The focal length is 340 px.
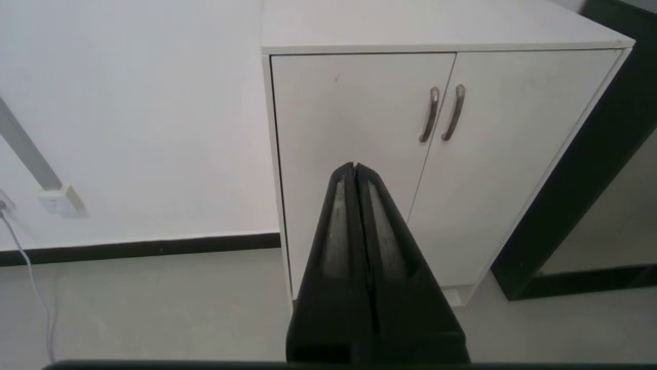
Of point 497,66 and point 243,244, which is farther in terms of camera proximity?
point 243,244

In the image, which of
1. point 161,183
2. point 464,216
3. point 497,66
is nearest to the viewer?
point 497,66

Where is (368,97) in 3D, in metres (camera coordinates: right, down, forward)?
(0.049, -0.114, 0.415)

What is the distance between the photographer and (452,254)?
715mm

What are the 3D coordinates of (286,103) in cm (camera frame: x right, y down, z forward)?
(-4.9, -10.2, 39.7)

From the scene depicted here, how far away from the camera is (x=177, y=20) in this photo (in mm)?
564

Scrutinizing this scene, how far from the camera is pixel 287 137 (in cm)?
43.0

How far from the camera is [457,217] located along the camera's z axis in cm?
62.6

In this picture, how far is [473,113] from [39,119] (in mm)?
796

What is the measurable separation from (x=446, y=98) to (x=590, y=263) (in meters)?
0.723

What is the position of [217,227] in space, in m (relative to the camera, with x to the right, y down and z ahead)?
(-0.308, 0.105, 0.928)

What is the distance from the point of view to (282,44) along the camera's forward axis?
35.3cm

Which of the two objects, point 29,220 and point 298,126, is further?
point 29,220

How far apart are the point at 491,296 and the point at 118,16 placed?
1.070m

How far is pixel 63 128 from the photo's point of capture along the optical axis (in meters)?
0.674

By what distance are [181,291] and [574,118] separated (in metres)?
0.951

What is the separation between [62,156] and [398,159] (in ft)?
2.350

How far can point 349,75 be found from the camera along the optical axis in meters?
0.389

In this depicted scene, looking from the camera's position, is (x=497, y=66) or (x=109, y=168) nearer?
(x=497, y=66)

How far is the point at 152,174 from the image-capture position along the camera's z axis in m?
0.775

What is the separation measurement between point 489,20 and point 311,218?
38.7 centimetres

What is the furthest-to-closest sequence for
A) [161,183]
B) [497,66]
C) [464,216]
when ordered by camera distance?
[161,183], [464,216], [497,66]

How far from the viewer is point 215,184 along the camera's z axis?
819 mm
